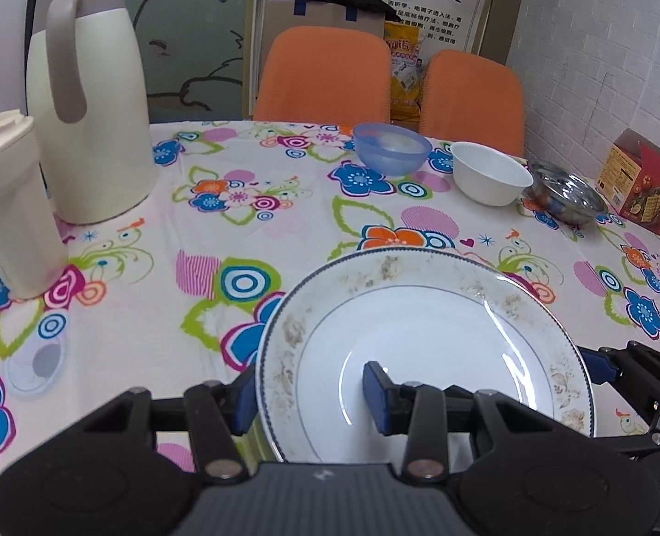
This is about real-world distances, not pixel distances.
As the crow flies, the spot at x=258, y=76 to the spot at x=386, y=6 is 21.2 inches.
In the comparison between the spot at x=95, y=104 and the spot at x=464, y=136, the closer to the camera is the spot at x=95, y=104.
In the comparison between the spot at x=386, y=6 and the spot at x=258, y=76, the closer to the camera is the spot at x=386, y=6.
